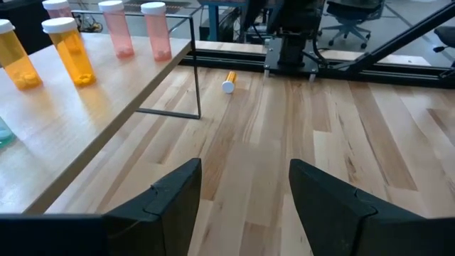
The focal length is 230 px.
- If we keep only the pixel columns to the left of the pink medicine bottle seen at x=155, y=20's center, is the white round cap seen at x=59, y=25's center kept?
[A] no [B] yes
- B
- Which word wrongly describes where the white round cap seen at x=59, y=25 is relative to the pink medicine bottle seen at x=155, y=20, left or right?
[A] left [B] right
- B
